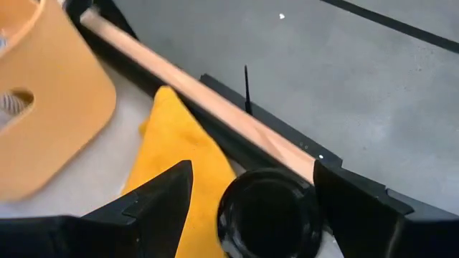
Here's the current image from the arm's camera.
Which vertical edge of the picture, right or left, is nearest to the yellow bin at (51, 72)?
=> left
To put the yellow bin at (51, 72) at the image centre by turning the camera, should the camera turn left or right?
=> left
